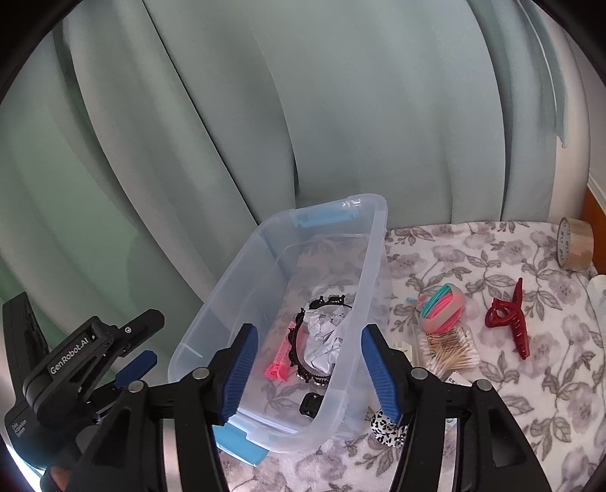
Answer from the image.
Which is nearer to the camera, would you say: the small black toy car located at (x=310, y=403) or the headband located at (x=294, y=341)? small black toy car
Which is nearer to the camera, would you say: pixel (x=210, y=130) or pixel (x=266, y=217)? pixel (x=210, y=130)
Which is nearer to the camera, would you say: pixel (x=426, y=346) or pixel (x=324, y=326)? pixel (x=426, y=346)
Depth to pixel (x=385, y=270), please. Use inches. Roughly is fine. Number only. 12
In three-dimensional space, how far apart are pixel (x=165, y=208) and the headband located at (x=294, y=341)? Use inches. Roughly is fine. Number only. 11
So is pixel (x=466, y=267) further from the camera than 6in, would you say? yes
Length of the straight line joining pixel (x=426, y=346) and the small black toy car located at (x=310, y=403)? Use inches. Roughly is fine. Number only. 6
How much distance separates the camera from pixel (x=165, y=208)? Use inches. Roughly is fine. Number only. 11
